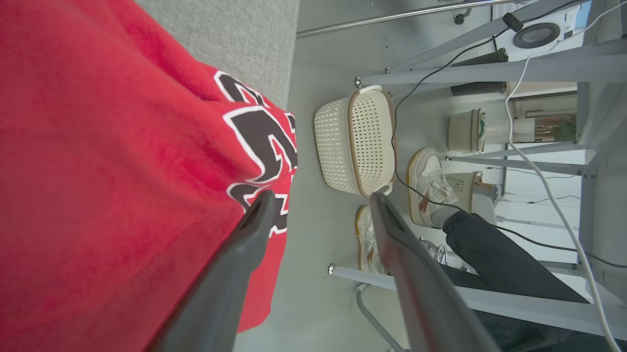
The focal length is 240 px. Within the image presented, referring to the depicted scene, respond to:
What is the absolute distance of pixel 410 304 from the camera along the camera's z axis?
0.215 ft

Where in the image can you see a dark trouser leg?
[489, 254]

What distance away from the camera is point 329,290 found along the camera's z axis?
94.5cm

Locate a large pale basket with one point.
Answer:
(352, 142)

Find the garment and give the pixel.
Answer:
(97, 146)

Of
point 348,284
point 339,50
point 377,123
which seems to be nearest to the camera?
point 377,123

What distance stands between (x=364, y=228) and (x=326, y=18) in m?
0.83

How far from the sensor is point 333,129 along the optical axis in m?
0.78

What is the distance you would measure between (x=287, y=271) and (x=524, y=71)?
0.82 meters

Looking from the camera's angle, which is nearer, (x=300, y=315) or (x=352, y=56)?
(x=300, y=315)

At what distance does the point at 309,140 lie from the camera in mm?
840

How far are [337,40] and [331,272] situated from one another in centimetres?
90.2

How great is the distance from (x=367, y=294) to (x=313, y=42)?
1.06 m

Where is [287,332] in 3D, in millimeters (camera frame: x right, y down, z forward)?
(-81, 528, 791)

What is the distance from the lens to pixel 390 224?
0.09 m

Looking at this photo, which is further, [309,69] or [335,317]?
[335,317]

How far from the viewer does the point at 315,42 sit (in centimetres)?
83.2

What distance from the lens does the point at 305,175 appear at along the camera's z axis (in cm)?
83.7

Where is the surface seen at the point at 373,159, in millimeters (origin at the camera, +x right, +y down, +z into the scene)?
(207, -52, 812)

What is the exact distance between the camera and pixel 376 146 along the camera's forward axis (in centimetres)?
80.2
